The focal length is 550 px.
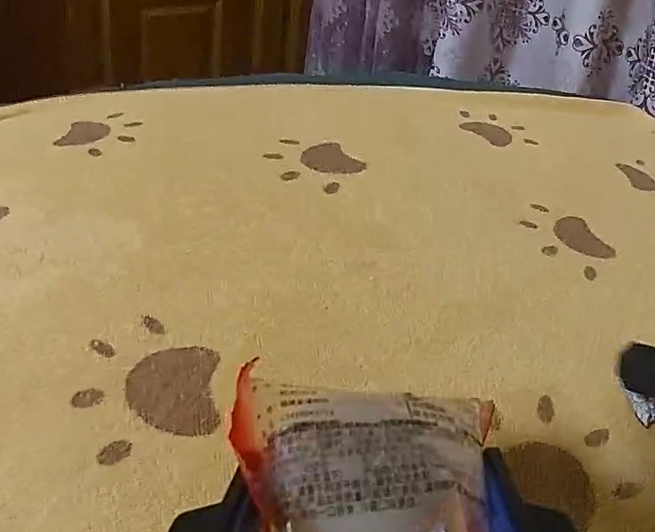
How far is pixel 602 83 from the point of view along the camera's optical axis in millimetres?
608

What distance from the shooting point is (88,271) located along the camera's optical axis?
0.246 metres

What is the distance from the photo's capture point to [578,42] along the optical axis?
0.570m

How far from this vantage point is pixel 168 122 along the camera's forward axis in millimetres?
377

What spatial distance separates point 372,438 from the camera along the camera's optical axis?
107mm

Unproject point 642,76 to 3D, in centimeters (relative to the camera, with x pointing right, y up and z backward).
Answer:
(37.6, 24.3, -56.1)

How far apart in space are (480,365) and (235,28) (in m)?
1.118

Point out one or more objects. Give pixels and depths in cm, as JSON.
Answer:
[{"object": "yellow paw-print tablecloth", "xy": [288, 271], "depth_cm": 25.9}]

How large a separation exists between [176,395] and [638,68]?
0.642 meters

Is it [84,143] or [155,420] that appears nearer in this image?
[155,420]

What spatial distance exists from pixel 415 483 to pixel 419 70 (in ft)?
2.779

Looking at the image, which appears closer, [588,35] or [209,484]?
[209,484]

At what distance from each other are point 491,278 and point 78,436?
20.5 cm

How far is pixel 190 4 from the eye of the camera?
42.43 inches

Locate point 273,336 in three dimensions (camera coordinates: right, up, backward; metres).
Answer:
(-0.023, -0.029, -0.225)

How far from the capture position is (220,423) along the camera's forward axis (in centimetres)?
18.9

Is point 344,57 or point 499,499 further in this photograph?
point 344,57

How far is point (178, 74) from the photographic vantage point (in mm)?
1165
